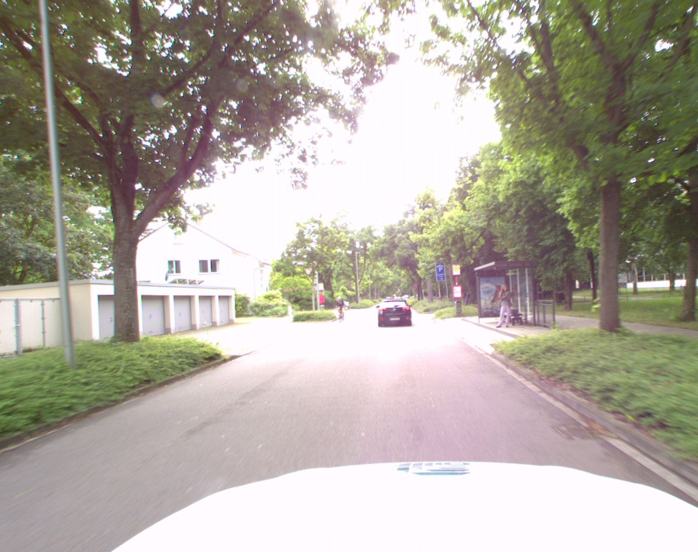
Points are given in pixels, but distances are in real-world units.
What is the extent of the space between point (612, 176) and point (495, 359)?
464 cm

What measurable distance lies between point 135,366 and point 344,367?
157 inches

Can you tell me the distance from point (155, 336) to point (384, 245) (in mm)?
40385

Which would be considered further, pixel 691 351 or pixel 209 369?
pixel 209 369

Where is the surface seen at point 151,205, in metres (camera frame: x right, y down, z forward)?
(-5.21, -1.88, 13.52)

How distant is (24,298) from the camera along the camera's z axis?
61.0 ft

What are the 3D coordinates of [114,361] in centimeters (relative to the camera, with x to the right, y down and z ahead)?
(-430, 162, 936)

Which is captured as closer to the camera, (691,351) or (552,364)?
(691,351)

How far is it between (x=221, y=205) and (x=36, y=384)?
8246 millimetres

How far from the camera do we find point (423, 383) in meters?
7.60

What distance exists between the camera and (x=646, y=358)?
5.09m

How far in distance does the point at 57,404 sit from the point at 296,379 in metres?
3.53

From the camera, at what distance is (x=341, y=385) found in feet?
25.7

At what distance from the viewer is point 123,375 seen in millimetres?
8913

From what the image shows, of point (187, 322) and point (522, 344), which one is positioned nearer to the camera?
point (522, 344)

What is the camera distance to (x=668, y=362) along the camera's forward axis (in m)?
4.83

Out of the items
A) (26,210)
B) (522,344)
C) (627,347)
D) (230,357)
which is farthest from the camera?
(26,210)

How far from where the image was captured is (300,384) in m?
8.38

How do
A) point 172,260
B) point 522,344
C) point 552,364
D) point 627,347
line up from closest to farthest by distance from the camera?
point 627,347 → point 552,364 → point 522,344 → point 172,260

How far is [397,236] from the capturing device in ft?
162

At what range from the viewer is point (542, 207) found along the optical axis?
1006 inches

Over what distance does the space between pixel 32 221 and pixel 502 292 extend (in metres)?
28.7

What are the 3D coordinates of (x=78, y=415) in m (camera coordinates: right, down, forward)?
(-3.84, 2.03, 7.29)
